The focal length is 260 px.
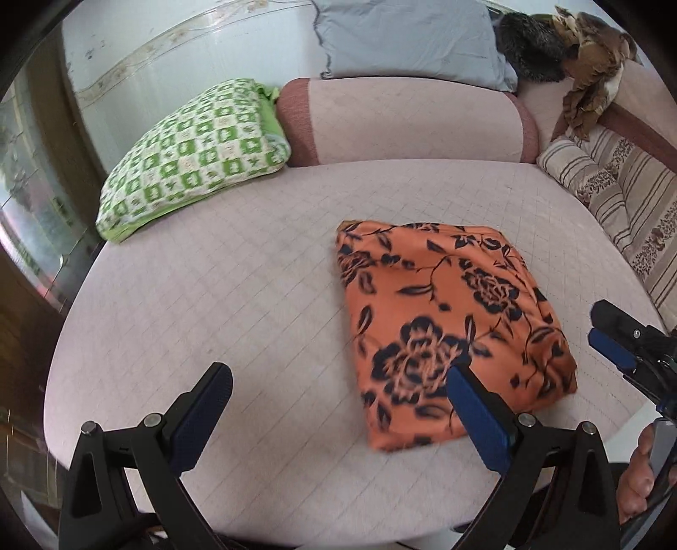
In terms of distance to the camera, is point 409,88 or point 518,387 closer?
point 518,387

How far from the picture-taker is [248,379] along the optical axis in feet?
0.863

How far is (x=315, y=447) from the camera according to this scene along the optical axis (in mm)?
212

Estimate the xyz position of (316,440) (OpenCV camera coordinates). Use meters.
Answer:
(-0.019, 0.142, 0.217)

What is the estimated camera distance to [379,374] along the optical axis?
201 millimetres

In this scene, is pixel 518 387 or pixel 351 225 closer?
pixel 518 387

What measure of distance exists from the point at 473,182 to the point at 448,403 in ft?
1.658

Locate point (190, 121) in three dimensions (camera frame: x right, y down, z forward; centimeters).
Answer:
(-34.1, -39.4, 44.5)

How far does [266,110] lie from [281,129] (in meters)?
0.105

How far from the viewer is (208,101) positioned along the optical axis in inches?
18.58

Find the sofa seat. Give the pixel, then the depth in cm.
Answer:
(211,296), 34.7 cm

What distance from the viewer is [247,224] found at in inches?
17.79

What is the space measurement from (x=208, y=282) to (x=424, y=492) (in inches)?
15.31

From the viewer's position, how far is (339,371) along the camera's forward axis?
0.263 metres

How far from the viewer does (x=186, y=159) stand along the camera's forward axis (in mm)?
447

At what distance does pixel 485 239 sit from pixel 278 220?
1.117 ft

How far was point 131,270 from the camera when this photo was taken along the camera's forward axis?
42.0 cm

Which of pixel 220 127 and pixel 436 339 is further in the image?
pixel 220 127
